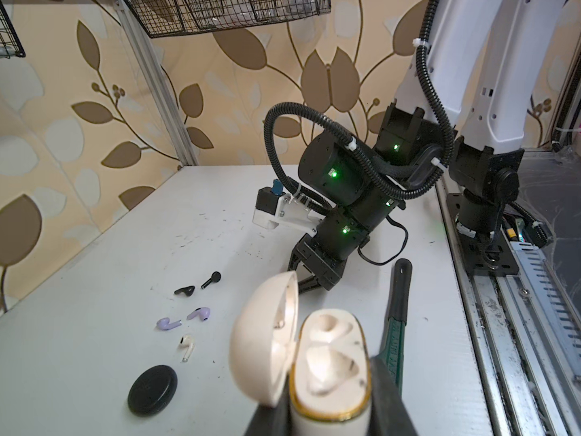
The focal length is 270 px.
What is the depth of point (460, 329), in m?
0.334
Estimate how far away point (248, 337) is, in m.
0.066
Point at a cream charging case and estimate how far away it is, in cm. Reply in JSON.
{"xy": [325, 363], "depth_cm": 7.3}
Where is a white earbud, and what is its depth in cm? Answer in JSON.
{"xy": [187, 343], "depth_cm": 35.6}
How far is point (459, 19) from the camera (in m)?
0.254
